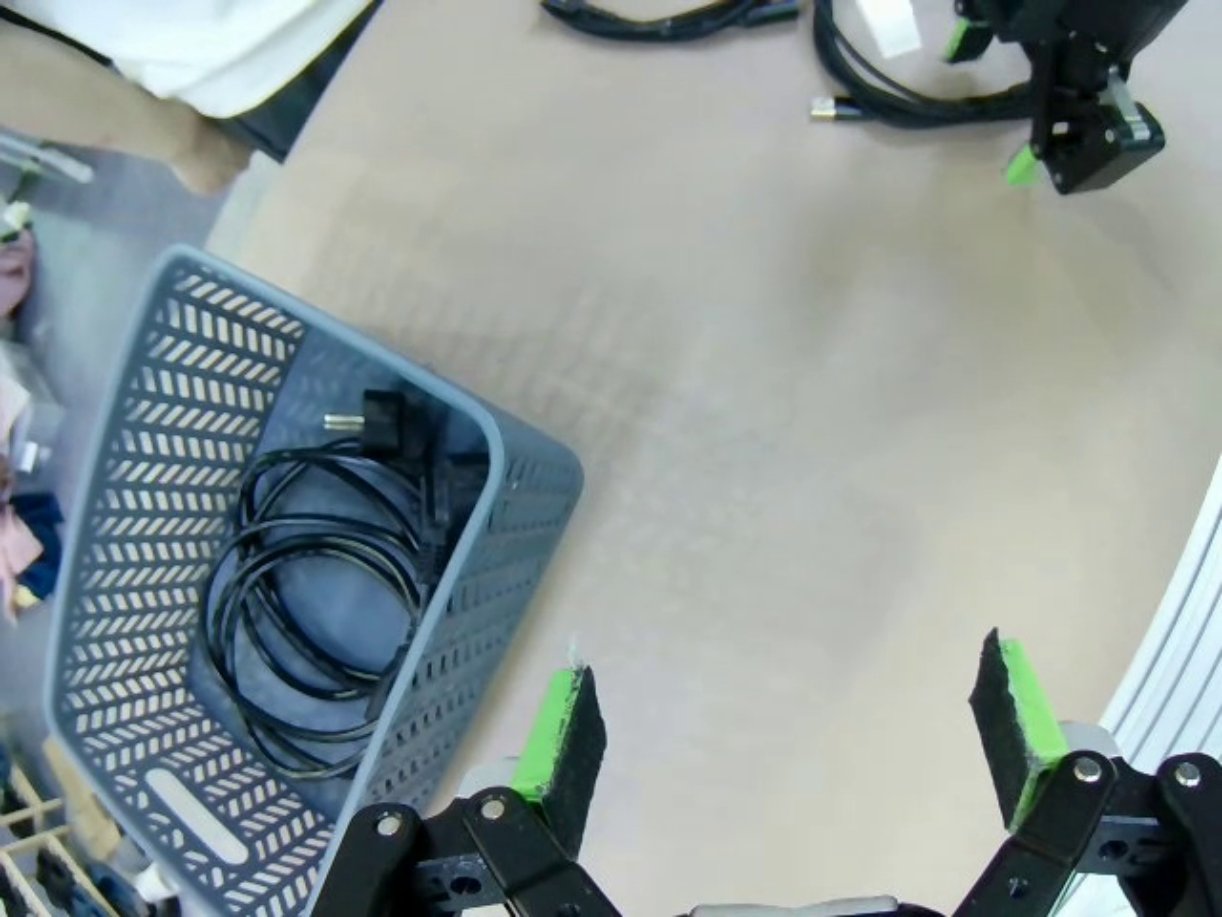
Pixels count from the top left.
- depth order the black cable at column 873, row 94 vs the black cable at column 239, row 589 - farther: the black cable at column 239, row 589
